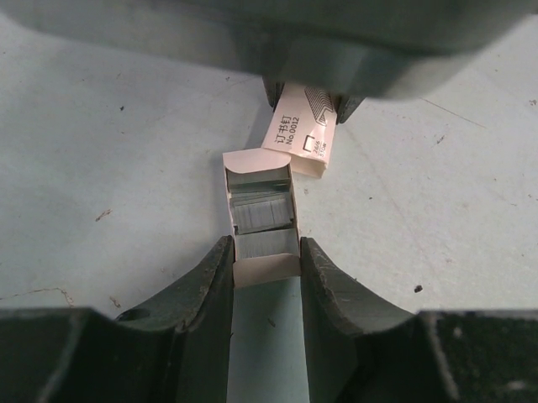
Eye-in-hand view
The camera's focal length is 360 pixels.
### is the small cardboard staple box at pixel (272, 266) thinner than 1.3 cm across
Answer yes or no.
No

